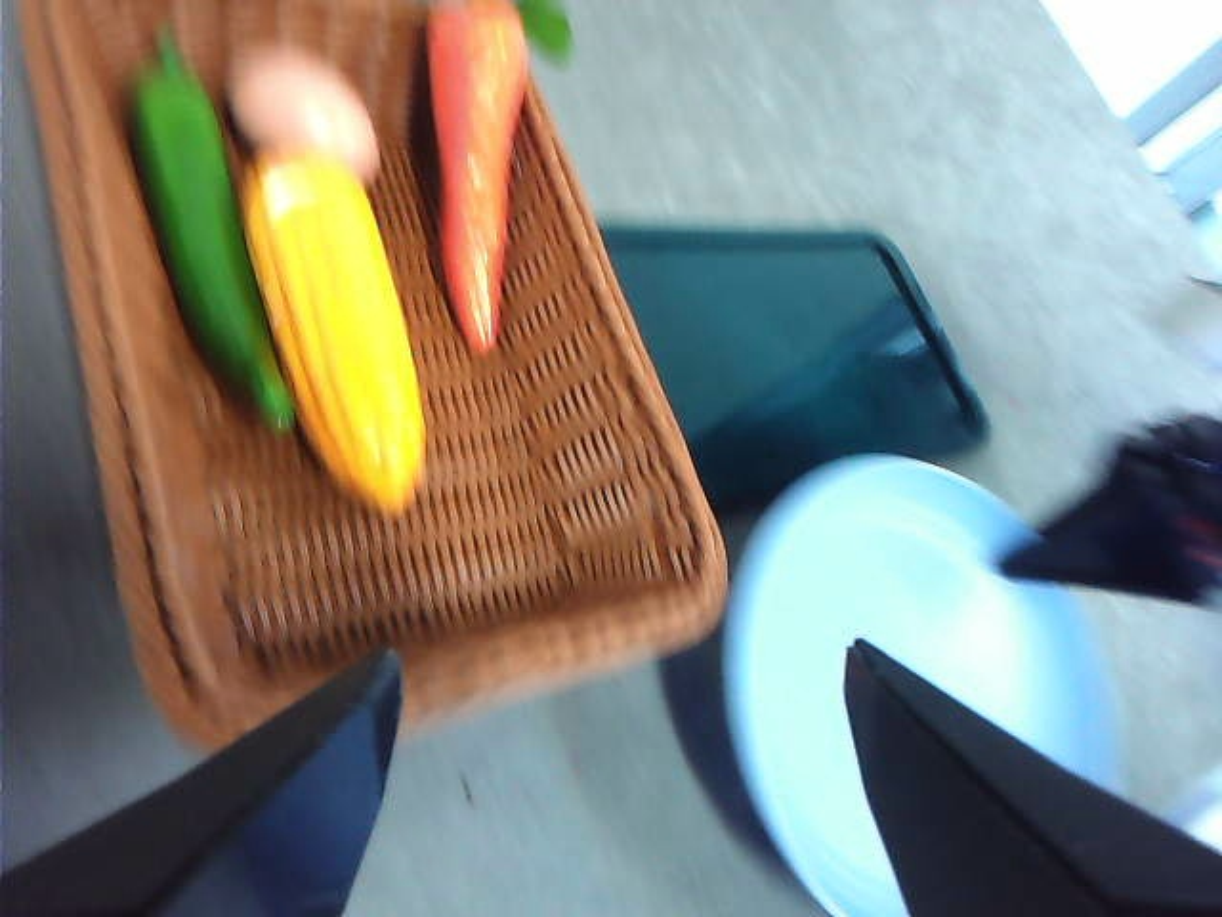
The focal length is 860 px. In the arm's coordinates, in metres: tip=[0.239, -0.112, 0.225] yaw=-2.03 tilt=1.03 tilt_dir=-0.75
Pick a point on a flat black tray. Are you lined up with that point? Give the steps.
Flat black tray: at (802, 342)
Where the gripper would land if it went straight down: (340, 890)
Error right in the picture ≈ 0.208 m
Error up in the picture ≈ 0.303 m
Picture right, in the arm's axes = (cos(yaw), sin(yaw)) = (cos(-2.03), sin(-2.03)) = (-0.443, -0.896)
Picture up, in the arm's axes = (-sin(yaw), cos(yaw)) = (0.896, -0.443)
Move = error right · picture right + error up · picture up = 0.208 · (-0.443, -0.896) + 0.303 · (0.896, -0.443) = (0.179, -0.321) m
Goal = tip + move = (0.239, -0.112) + (0.179, -0.321) = (0.418, -0.433) m
Length of the move = √(0.179² + (-0.321)²) = 0.368 m
Lined up (within 0.02 m)? 0.368 ≥ 0.02, so no
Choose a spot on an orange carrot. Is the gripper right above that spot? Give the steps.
Orange carrot: at (474, 153)
Where the gripper would land if it went straight down: (340, 890)
Error right in the picture ≈ -0.010 m, after correcting for the viewing angle (in raw pixels, the point is right of the landing spot)
Error up in the picture ≈ 0.273 m
Picture right, in the arm's axes = (cos(yaw), sin(yaw)) = (cos(-2.03), sin(-2.03)) = (-0.443, -0.896)
Picture up, in the arm's axes = (-sin(yaw), cos(yaw)) = (0.896, -0.443)
Move = error right · picture right + error up · picture up = -0.010 · (-0.443, -0.896) + 0.273 · (0.896, -0.443) = (0.249, -0.112) m
Goal = tip + move = (0.239, -0.112) + (0.249, -0.112) = (0.488, -0.224) m
Length of the move = √(0.249² + (-0.112)²) = 0.273 m
Lined up (within 0.02 m)? 0.273 ≥ 0.02, so no
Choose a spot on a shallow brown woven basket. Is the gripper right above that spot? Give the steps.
Shallow brown woven basket: at (573, 554)
Where the gripper would land if it went straight down: (340, 890)
Error right in the picture ≈ 0.066 m
Error up in the picture ≈ 0.125 m
Picture right, in the arm's axes = (cos(yaw), sin(yaw)) = (cos(-2.03), sin(-2.03)) = (-0.443, -0.896)
Picture up, in the arm's axes = (-sin(yaw), cos(yaw)) = (0.896, -0.443)
Move = error right · picture right + error up · picture up = 0.066 · (-0.443, -0.896) + 0.125 · (0.896, -0.443) = (0.083, -0.115) m
Goal = tip + move = (0.239, -0.112) + (0.083, -0.115) = (0.322, -0.227) m
Length of the move = √(0.083² + (-0.115)²) = 0.142 m
Lined up (within 0.02 m)? 0.142 ≥ 0.02, so no
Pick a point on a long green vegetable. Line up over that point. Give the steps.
Long green vegetable: at (203, 220)
Where the gripper would land if it went straight down: (340, 890)
Error right in the picture ≈ -0.098 m
Error up in the picture ≈ 0.205 m
Picture right, in the arm's axes = (cos(yaw), sin(yaw)) = (cos(-2.03), sin(-2.03)) = (-0.443, -0.896)
Picture up, in the arm's axes = (-sin(yaw), cos(yaw)) = (0.896, -0.443)
Move = error right · picture right + error up · picture up = -0.098 · (-0.443, -0.896) + 0.205 · (0.896, -0.443) = (0.227, -0.003) m
Goal = tip + move = (0.239, -0.112) + (0.227, -0.003) = (0.466, -0.115) m
Length of the move = √(0.227² + (-0.003)²) = 0.227 m
Lined up already (within 0.02 m)? 0.227 ≥ 0.02, so no
